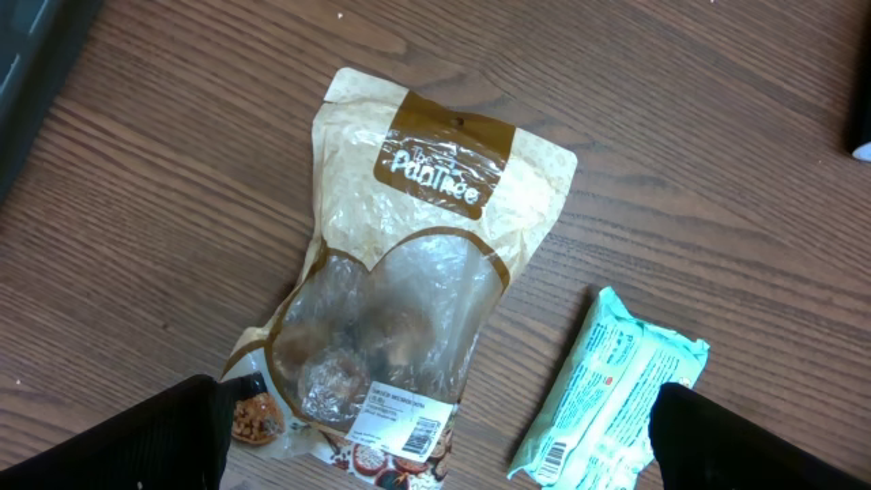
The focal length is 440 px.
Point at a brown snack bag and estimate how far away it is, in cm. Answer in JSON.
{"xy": [442, 184], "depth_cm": 25.2}
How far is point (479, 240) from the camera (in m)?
0.260
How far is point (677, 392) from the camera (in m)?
0.087
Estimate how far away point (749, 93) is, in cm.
28.8
